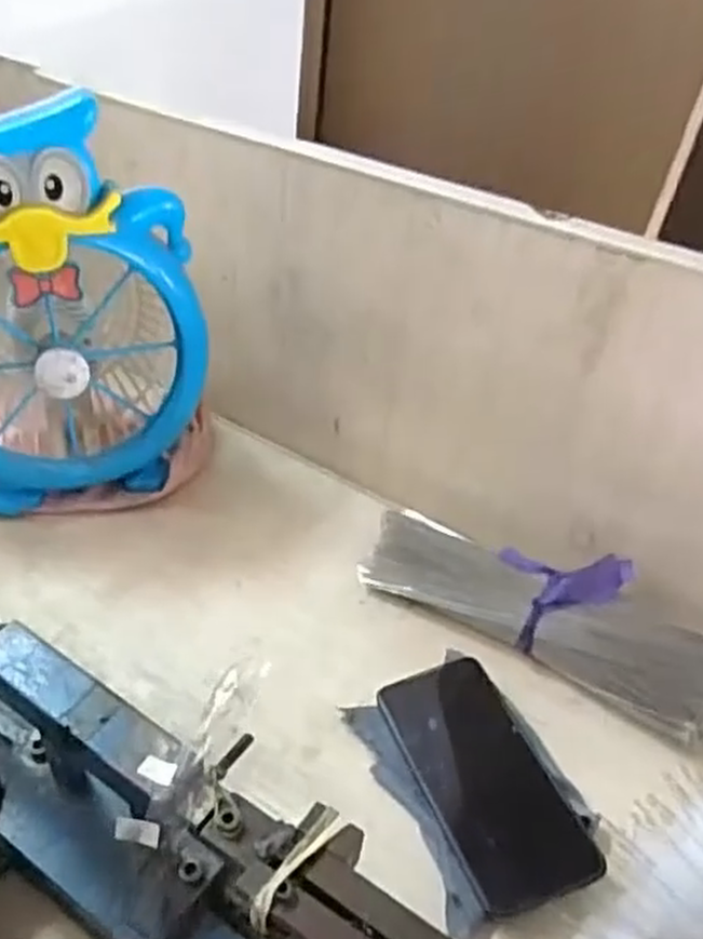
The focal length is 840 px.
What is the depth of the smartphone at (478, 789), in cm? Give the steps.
Edges: (430, 668), (555, 899)
True size across the view ≈ 16.6 cm
Size in pixels = sqrt((555 - 430)^2 + (899 - 668)^2) = 263 px
Distance from the camera = focal length * true size / size in pixels = 840 * 16.6 / 263 = 53.0 cm
